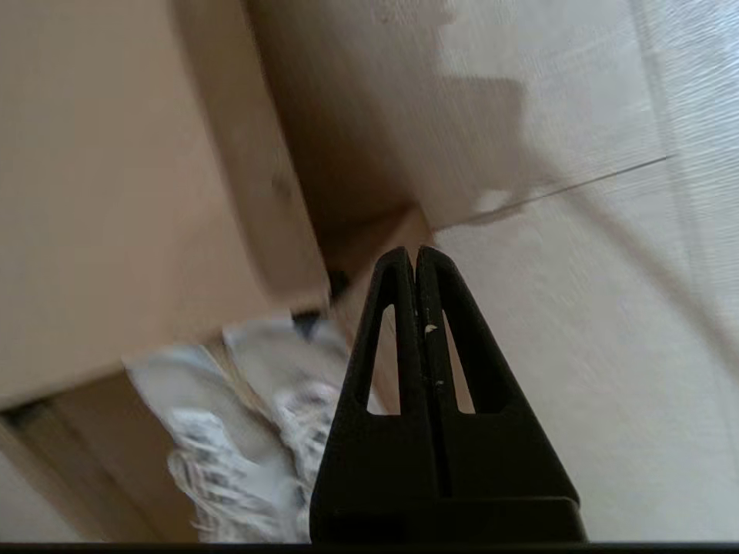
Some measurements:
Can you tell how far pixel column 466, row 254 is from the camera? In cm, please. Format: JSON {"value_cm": 31.3}
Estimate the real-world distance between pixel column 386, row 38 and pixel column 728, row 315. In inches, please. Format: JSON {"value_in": 9.6}
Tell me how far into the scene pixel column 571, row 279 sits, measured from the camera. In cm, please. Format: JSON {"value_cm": 29.6}
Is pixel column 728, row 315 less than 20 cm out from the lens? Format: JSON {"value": false}
